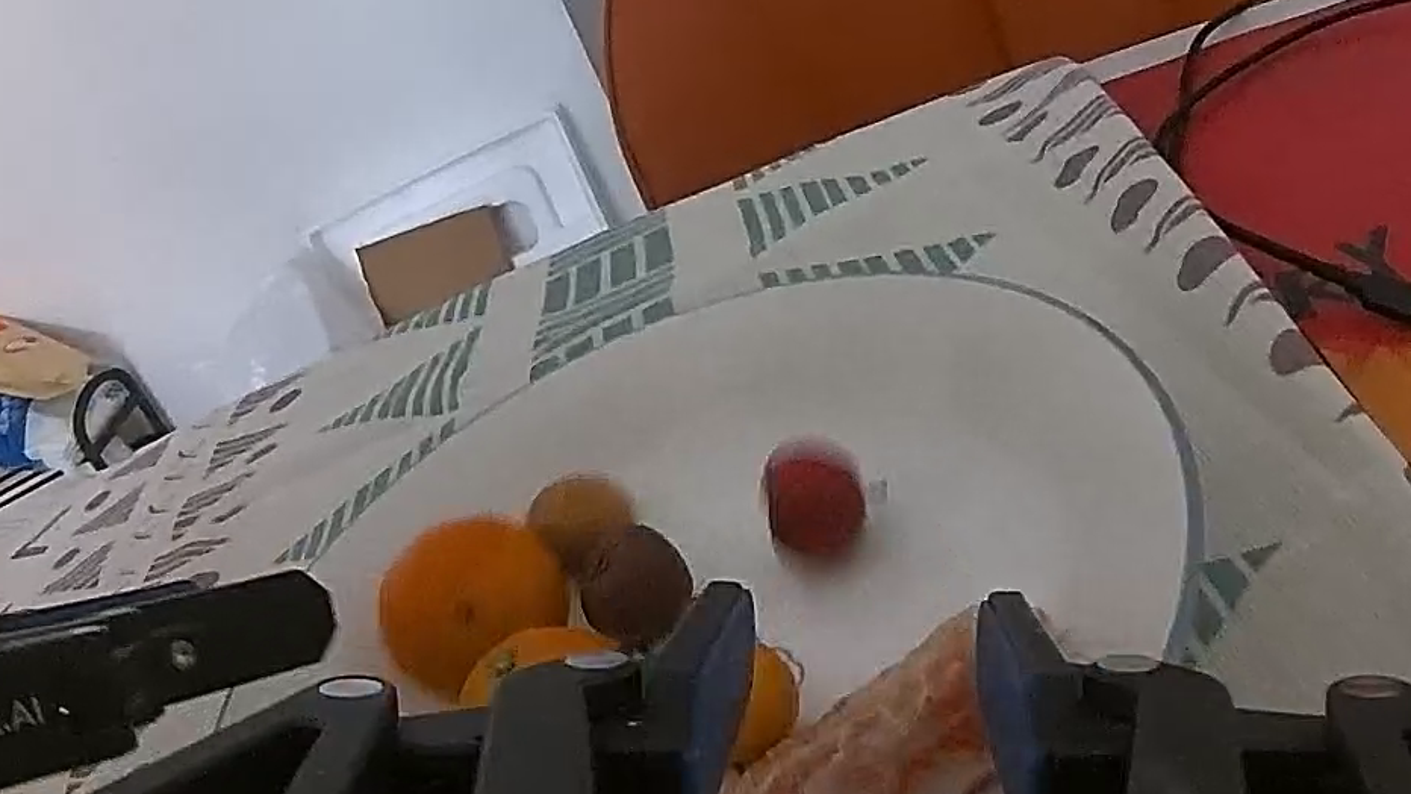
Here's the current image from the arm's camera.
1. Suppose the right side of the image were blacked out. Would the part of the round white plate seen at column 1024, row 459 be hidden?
yes
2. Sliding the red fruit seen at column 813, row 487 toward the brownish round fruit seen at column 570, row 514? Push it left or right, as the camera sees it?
left
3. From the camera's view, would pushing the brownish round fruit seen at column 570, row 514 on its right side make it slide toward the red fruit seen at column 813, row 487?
no
